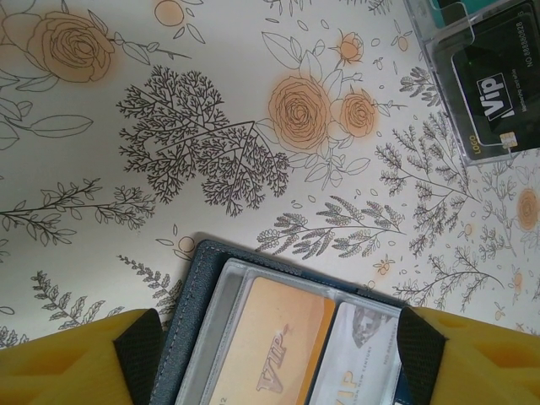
1. What is the depth value of the point at <413, 355>? Tell me briefly.
About 0.084 metres.
2. Along the viewing direction, how far away is the point at <220, 292>? Tell me briefly.
0.147 metres.
3. From the camera, how far is the point at <175, 55>? Tell me briefly.
It's about 0.145 metres away.
4. Depth of the point at <213, 91> from the viewer? Tell me briefly.
0.154 metres, roughly.
